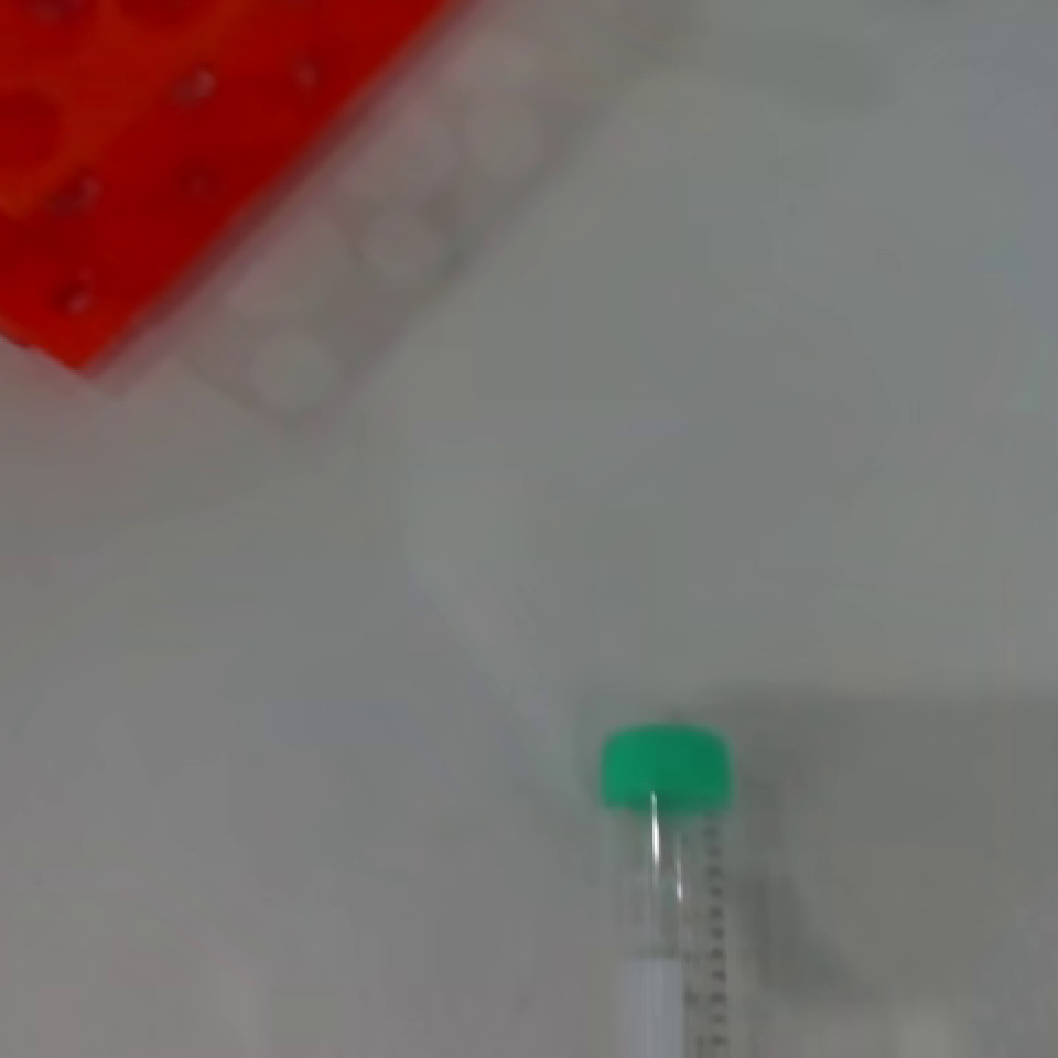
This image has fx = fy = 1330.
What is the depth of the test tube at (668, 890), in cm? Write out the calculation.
Physical size: about 2.0 cm
Edges: (616, 890), (719, 890)
Apparent size = 719 - 616 = 103 px
Distance = focal length * physical size / apparent size = 1330 * 2.0 / 103 = 25.8 cm
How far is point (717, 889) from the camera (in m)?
0.26
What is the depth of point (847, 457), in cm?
29.6
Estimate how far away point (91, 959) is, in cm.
25.5
